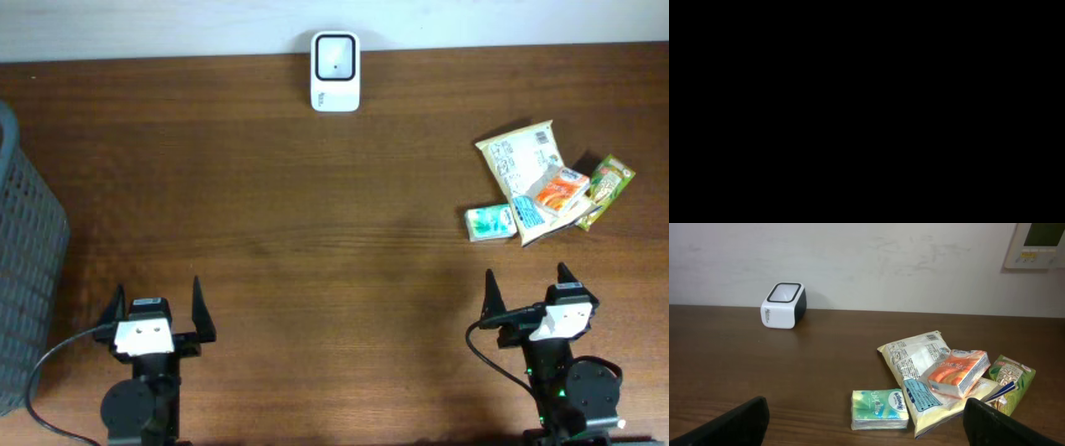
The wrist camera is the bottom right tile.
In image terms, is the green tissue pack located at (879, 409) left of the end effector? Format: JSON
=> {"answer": false}
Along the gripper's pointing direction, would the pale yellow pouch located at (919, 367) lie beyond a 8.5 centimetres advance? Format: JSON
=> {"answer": true}
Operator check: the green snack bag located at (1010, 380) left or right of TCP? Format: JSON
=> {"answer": "right"}
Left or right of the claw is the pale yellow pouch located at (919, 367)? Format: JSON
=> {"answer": "right"}
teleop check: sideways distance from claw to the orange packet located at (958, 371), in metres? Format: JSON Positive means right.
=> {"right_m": 0.120}
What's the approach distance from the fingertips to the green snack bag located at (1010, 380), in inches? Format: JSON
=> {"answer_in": 6.3}
